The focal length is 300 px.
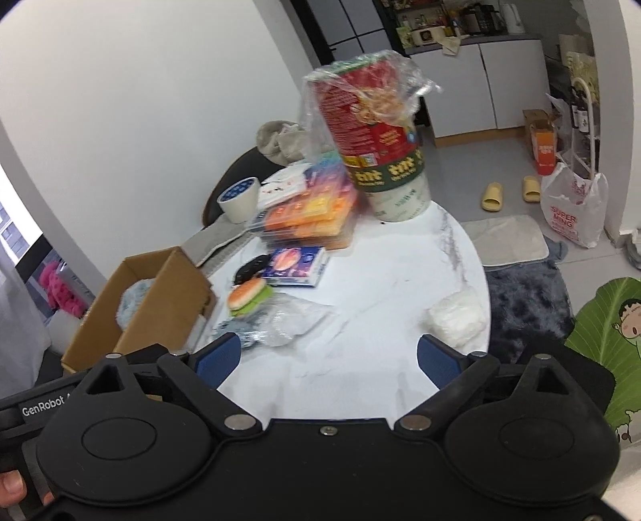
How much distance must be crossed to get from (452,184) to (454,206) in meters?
0.24

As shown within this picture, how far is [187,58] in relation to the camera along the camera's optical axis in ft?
2.47

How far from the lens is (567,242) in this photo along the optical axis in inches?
38.85

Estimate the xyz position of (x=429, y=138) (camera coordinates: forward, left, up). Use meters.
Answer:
(2.155, -0.810, 1.013)

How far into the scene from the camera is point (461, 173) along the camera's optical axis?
1.66m

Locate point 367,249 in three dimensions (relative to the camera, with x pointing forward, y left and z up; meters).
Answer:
(0.359, -0.047, 0.019)

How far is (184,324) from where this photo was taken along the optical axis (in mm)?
321

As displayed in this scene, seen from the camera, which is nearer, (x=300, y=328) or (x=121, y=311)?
(x=300, y=328)

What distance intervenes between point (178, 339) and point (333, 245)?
0.22m

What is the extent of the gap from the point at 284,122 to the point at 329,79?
69.6 centimetres

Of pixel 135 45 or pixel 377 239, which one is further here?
pixel 135 45

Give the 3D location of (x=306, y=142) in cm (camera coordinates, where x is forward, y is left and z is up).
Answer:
(31.8, 2.6, 13.9)

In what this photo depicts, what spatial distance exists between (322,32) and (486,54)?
134.6 centimetres

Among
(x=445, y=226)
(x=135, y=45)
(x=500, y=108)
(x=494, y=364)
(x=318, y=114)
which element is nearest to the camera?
(x=494, y=364)

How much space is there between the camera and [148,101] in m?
0.78

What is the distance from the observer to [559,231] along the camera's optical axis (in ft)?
3.30

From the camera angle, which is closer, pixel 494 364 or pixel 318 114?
pixel 494 364

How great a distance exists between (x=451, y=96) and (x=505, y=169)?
643 millimetres

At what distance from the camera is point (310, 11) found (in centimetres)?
179.5

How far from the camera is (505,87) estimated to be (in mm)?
1488

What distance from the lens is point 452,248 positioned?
0.30 metres

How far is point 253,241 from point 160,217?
570mm

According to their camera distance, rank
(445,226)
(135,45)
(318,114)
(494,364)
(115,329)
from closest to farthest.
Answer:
(494,364) < (318,114) < (445,226) < (115,329) < (135,45)
